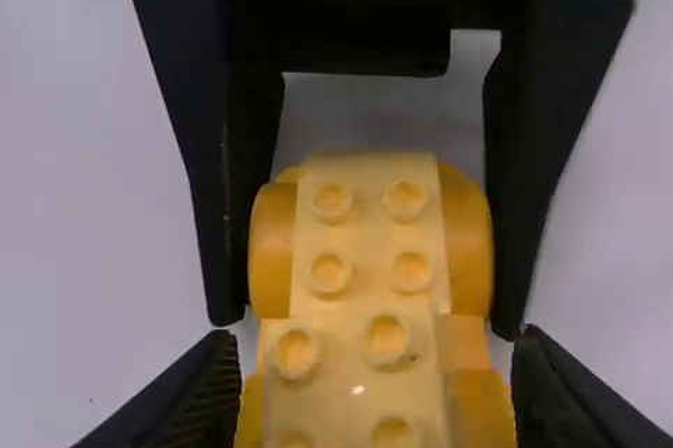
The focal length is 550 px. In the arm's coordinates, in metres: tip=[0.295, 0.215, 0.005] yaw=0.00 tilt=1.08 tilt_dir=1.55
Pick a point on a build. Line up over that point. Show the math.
Build: pixel (362, 404)
Where the gripper would land: (373, 361)
Gap right in the picture: about -0.002 m
Gap up in the picture: about -0.007 m
Picture right, in the arm's axes = (cos(yaw), sin(yaw)) = (cos(0.00), sin(0.00)) = (1.000, 0.000)
Picture up, in the arm's axes = (-sin(yaw), cos(yaw)) = (0.000, 1.000)
Move = gap right * picture right + gap up * picture up = -0.002 * (1.000, 0.000) + (-0.007) * (0.000, 1.000) = (-0.002, -0.007) m
Target = tip + move = (0.295, 0.215) + (-0.002, -0.007) = (0.293, 0.208) m
Distance to move = sqrt((-0.002)^2 + (-0.007)^2) = 0.007 m
Lined up before moving (within 0.02 m)? 0.007 < 0.02, so yes
